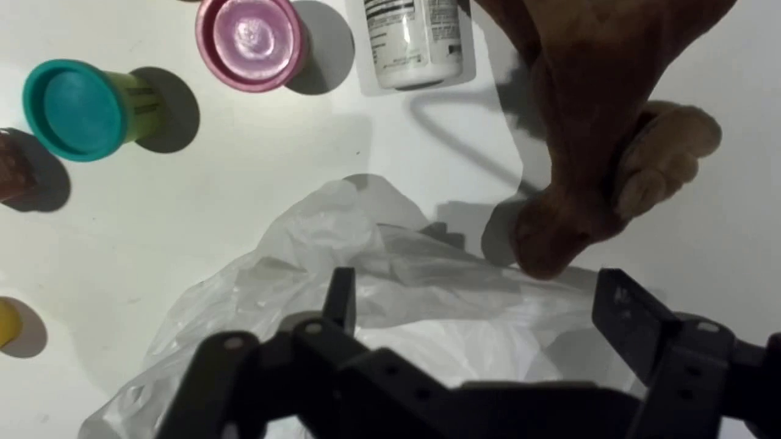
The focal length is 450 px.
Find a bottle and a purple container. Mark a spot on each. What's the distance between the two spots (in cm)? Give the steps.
Bottle: pixel (413, 25), depth ≈ 22.3 cm
Purple container: pixel (251, 31), depth ≈ 21.3 cm
Gap in the image plane ≈ 7.8 cm
Depth gap = 22.3 - 21.3 = 1.0 cm
Total distance = sqrt(gap in the image plane^2 + depth gap^2) = sqrt(7.8^2 + 1.0^2) = 7.9 cm
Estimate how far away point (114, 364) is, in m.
0.340
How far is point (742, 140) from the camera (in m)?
0.262
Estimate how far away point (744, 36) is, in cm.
24.4
